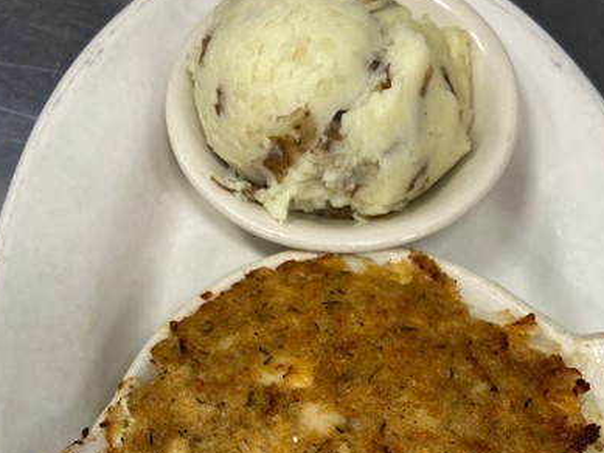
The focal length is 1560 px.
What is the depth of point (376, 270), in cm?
50.8
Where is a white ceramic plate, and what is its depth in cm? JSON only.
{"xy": [163, 255], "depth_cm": 55.5}
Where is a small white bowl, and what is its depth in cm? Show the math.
Pixel: (424, 207)
Edge pixels: (194, 188), (514, 82)
Span in pixels = √((514 − 194)² + (188 − 82)²) = 337 px
True span ≈ 11.2 cm
Depth = focal length × true span ÷ span in pixels = 1560 × 11.2 ÷ 337 = 51.8 cm
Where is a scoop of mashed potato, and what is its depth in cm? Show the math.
Pixel: (329, 98)
Edge pixels: (190, 67), (469, 126)
Span in pixels = √((469 − 190)² + (126 − 67)²) = 285 px
True span ≈ 9.2 cm
Depth = focal length × true span ÷ span in pixels = 1560 × 9.2 ÷ 285 = 50.4 cm
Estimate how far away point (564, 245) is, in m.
0.55
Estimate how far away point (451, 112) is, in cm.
51.0
